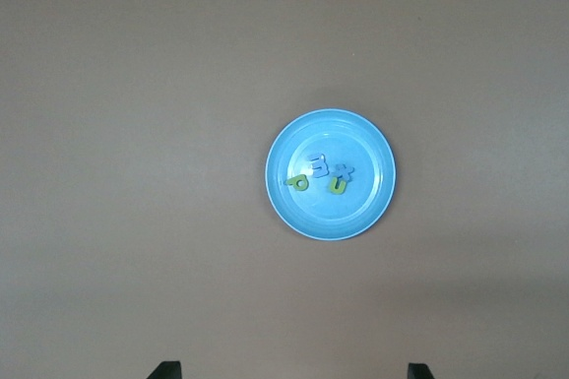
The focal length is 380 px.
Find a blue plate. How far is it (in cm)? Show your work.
Location: (366, 203)
Opposite edges: (265, 174), (396, 174)
Size in pixels = 396 - 265 = 131 px
True size ~ 20.2 cm
Depth = focal length * true size / size in pixels = 380 * 20.2 / 131 = 58.6 cm
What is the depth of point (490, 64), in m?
0.576
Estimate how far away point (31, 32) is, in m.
0.609
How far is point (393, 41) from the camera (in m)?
0.580
